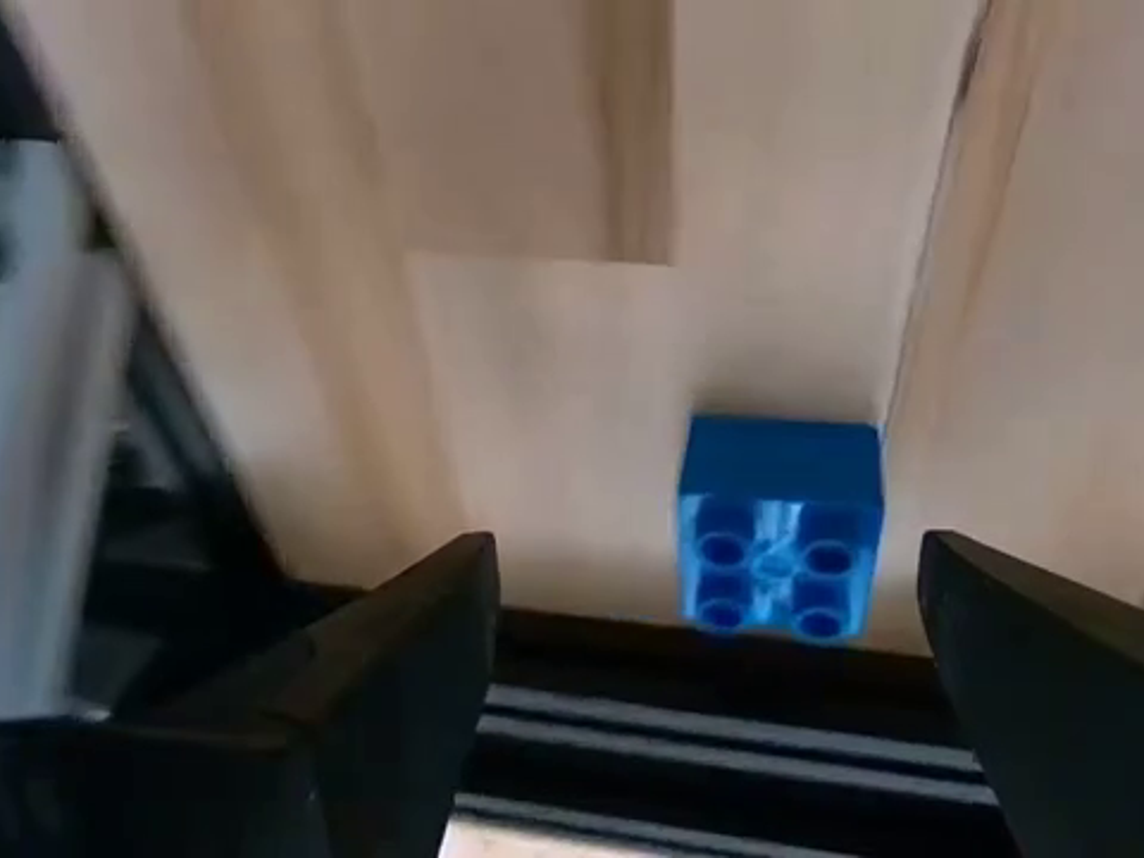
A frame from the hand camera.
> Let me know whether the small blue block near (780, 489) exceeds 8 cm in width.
no
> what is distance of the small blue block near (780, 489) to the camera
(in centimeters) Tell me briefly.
Roughly 11.9 cm.
